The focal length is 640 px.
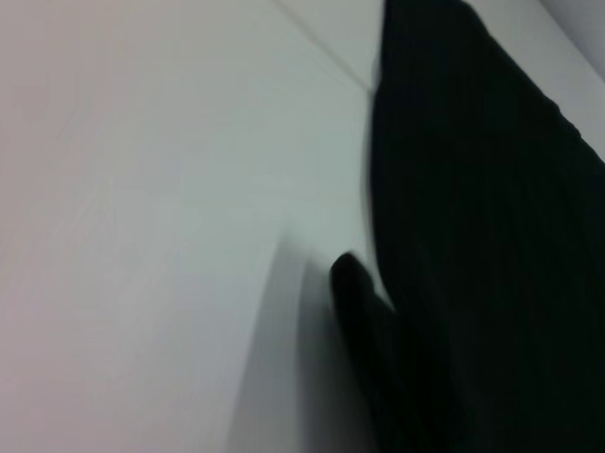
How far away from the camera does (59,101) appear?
0.702ft

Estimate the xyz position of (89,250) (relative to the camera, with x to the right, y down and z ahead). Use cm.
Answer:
(-6.5, 0.7, 19.6)

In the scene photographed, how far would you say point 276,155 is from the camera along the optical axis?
28.9 centimetres

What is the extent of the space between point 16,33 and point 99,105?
0.111ft

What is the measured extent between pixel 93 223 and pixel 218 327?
2.11 inches

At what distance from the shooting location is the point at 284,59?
333mm

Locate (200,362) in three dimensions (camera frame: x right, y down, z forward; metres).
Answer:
(-0.033, 0.044, 0.206)

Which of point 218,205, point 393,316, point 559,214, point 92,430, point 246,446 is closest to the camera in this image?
point 92,430

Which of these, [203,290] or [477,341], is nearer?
[203,290]

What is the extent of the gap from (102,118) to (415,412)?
0.168m

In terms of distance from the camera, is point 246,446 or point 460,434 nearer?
point 246,446

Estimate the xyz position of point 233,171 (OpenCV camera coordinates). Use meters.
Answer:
(-0.028, -0.023, 0.262)

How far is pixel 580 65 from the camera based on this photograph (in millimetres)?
880

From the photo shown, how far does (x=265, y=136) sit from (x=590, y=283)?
1.066 feet

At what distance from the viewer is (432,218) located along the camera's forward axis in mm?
359

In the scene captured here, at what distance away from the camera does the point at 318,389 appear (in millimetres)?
240

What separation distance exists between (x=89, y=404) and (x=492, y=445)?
19.0 cm

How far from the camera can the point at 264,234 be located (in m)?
0.258

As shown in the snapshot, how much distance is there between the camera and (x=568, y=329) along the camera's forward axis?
42.6cm

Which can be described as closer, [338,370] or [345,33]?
[338,370]

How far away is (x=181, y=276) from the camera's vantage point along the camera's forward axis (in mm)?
217

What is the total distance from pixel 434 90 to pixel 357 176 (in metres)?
0.149

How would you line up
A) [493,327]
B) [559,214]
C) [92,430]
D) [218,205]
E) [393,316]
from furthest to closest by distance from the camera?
[559,214] > [493,327] > [393,316] > [218,205] > [92,430]
